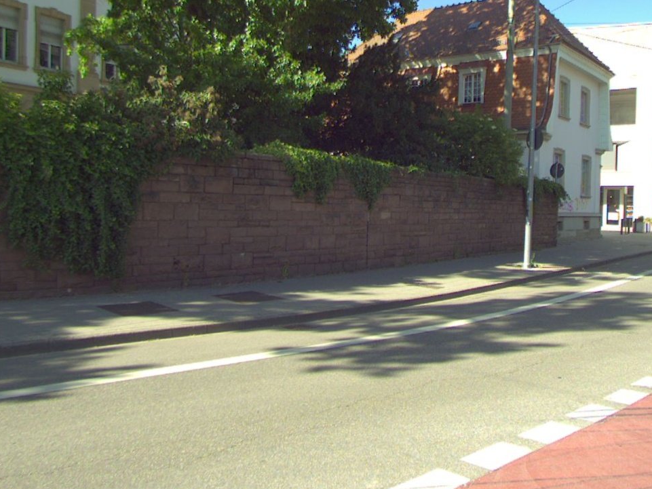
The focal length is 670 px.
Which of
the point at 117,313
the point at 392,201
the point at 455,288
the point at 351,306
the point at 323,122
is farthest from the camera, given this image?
the point at 323,122

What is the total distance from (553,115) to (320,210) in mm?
15703

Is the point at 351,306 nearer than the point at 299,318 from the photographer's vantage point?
No

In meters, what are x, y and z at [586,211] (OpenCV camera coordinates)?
(12.17, -1.51, 31.23)

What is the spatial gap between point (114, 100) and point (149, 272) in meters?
2.86

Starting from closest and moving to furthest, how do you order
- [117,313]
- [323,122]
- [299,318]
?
[117,313]
[299,318]
[323,122]

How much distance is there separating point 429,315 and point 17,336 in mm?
5721

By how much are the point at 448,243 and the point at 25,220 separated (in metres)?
12.1

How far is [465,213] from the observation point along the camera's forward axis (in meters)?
19.5

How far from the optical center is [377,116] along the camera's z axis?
18.3m

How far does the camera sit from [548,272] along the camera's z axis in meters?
16.7

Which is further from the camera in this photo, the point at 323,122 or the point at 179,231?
the point at 323,122

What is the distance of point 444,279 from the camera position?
1433 cm

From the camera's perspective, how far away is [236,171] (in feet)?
41.0

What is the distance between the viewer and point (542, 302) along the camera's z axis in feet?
38.9

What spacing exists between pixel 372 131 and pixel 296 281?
7349 millimetres

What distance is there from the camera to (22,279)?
33.2ft

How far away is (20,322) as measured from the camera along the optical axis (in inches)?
330

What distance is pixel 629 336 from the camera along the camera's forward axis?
8.65m

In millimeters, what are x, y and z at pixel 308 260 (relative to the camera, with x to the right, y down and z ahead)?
(-358, 307, 14090)

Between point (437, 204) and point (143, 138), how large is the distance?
943 cm

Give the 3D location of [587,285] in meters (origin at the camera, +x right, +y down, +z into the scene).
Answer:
(5.65, 0.84, 14.48)
